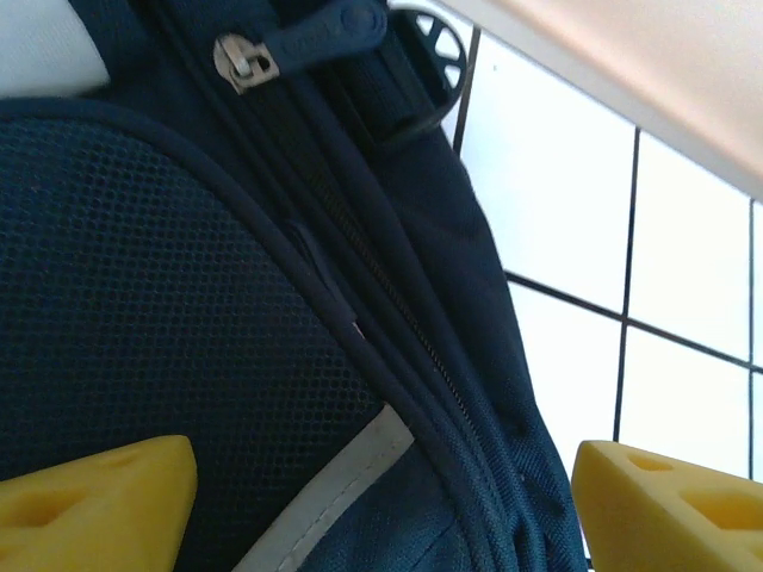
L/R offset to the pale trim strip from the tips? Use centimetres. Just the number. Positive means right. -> -0.8
